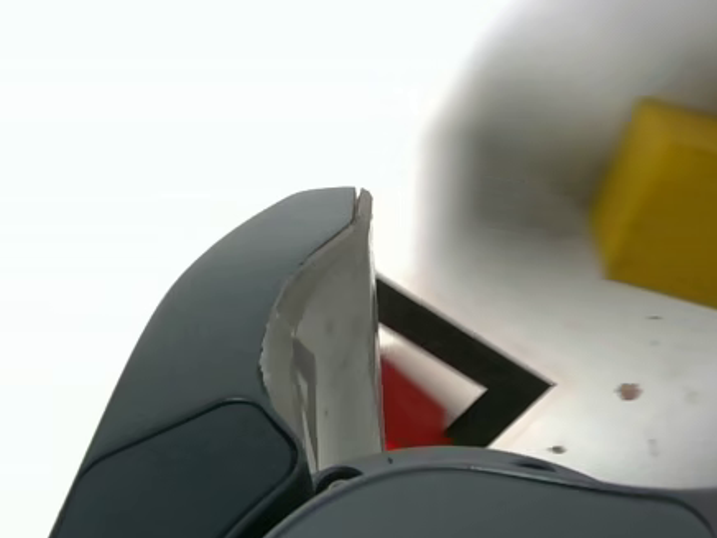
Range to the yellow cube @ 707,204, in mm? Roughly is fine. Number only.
155
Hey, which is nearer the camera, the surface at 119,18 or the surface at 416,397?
surface at 119,18
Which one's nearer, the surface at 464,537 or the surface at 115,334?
surface at 464,537
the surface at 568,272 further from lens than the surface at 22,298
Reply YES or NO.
NO
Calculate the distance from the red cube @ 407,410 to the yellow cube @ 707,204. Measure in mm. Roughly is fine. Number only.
125
